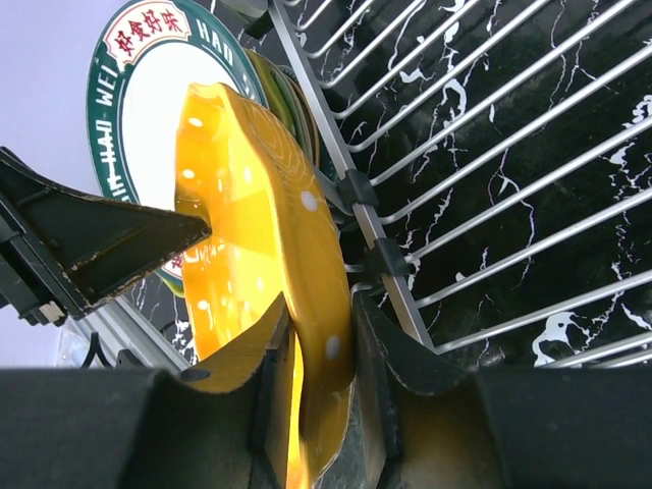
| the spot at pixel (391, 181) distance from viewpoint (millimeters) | 264 |
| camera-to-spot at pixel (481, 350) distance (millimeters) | 226 |
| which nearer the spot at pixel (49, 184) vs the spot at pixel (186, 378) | spot at pixel (186, 378) |
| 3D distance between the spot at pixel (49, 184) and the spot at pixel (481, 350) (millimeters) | 245 |
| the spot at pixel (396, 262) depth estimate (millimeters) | 198 |
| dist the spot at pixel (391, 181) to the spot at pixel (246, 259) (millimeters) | 109 |
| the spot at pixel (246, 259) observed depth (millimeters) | 222 |
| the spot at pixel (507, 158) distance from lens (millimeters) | 218 |
